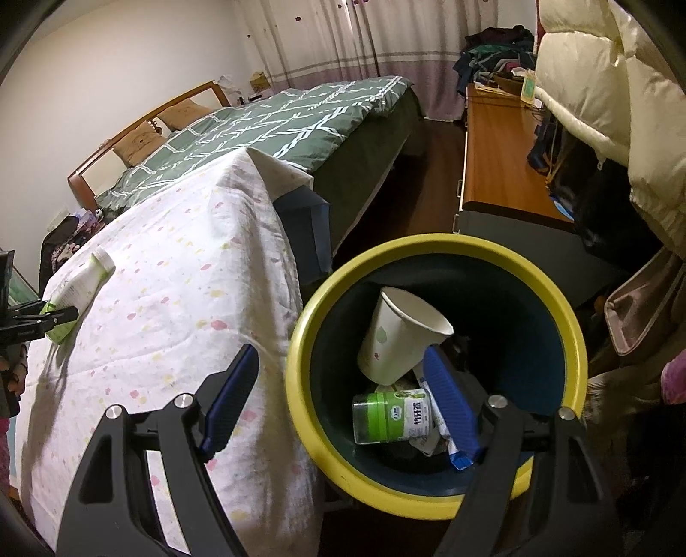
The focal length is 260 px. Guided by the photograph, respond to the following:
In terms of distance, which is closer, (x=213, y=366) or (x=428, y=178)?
(x=213, y=366)

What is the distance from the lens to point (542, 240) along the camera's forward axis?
413 mm

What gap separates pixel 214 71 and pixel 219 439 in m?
3.50

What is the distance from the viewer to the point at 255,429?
0.409ft

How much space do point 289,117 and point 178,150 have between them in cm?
109.2

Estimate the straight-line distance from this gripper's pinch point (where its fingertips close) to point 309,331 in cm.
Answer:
7.6

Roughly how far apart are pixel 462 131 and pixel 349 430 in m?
2.67

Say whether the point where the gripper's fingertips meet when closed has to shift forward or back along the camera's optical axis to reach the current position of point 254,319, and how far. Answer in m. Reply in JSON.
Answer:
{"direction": "forward", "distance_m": 0.053}

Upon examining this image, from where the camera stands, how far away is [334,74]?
223.4cm

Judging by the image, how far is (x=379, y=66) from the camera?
200.2 centimetres

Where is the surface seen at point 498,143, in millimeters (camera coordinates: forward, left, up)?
(602, -472, 410)

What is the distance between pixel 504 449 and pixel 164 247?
322 mm

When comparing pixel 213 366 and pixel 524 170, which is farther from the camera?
pixel 524 170

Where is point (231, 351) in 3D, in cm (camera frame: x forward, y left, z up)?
(14.8, 6.7, -4.4)

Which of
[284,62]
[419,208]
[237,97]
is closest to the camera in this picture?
[419,208]

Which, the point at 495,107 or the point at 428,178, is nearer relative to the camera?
the point at 495,107

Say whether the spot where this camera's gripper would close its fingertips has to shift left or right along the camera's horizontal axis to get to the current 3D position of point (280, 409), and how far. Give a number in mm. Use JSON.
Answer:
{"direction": "left", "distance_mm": 41}

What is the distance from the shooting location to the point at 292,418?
0.505 ft

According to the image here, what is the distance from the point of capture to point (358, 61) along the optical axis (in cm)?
202.9

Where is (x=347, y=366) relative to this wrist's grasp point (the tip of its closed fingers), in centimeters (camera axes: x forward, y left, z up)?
(12.0, -0.6, -4.8)

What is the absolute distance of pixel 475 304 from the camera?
0.25 metres

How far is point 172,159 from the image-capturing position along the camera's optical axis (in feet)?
4.71

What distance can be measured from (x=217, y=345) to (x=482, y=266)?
9.09 inches

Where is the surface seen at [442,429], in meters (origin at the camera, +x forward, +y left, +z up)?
(0.212, -0.099, -0.145)

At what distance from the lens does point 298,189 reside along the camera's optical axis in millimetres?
423

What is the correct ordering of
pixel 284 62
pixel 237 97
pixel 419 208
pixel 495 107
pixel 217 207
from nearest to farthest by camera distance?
pixel 217 207
pixel 495 107
pixel 419 208
pixel 284 62
pixel 237 97

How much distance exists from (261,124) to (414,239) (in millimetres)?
1427
